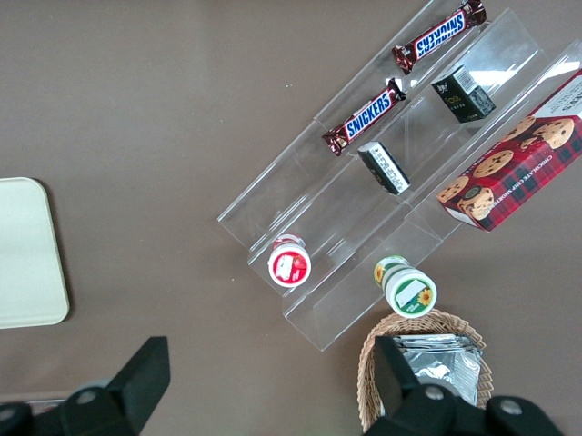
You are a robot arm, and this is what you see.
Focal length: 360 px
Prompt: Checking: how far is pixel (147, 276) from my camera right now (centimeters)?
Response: Roughly 61.7 centimeters.

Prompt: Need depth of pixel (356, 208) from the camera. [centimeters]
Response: 60.6 centimeters, roughly.

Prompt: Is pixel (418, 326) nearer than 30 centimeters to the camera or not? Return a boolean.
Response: False

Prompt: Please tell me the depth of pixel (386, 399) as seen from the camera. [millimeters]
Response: 124 millimeters from the camera.

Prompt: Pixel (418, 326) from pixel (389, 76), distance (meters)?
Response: Best guess: 0.420 meters.

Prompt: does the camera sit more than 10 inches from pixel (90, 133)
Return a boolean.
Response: True

